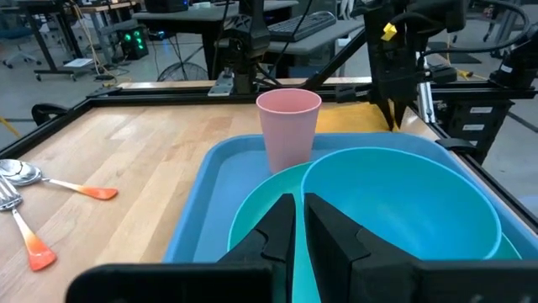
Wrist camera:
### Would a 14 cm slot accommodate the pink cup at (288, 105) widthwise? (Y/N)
Y

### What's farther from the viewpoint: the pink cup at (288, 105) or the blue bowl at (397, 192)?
pink cup

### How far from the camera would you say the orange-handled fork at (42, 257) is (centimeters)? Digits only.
28.3

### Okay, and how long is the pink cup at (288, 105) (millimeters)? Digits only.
102

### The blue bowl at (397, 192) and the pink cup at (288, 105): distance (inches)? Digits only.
7.1

